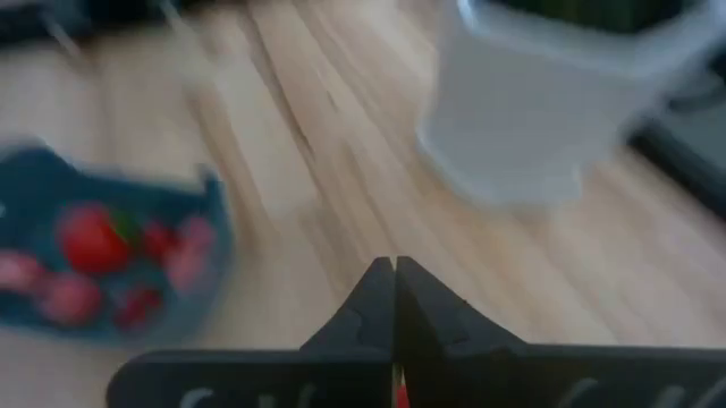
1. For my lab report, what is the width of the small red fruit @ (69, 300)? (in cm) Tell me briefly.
The estimated width of the small red fruit @ (69, 300) is 3.6 centimeters.
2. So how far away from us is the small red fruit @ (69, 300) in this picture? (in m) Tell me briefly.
From where the picture was taken, the small red fruit @ (69, 300) is about 0.211 meters away.
